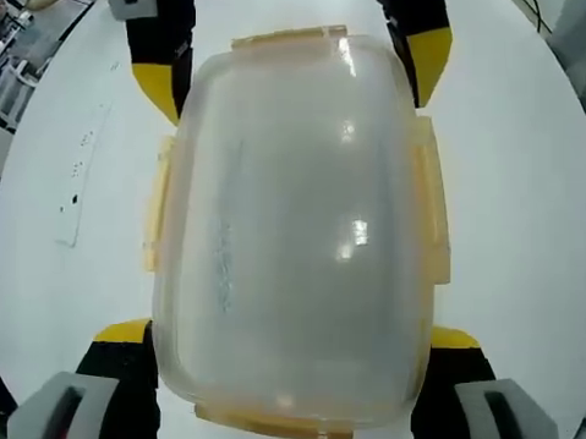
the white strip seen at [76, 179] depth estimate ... 9 inches
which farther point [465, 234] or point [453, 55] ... point [453, 55]
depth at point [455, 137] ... 6 inches
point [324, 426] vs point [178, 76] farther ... point [178, 76]
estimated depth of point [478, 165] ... 6 inches
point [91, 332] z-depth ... 7 inches
